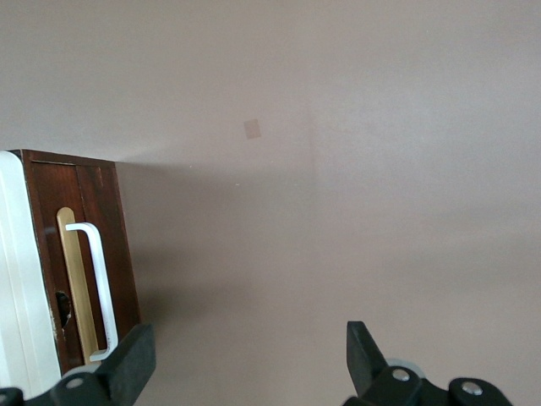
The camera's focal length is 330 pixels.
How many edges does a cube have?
Twelve
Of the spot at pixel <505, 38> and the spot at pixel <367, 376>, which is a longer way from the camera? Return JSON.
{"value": "spot at pixel <505, 38>"}
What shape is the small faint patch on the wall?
Roughly square
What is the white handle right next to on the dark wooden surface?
The white handle is next to a pale wood-coloured strip.
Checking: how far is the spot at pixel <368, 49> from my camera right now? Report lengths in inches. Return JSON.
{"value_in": 20.8}
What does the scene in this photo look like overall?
A mostly bare, pale wall fills the view, with a small faint patch on it. On the left is a dark brown wooden piece with a white handle and a white panel beside it. Black gripper parts reach in from the bottom edge.
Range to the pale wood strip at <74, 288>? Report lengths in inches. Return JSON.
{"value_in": 15.1}
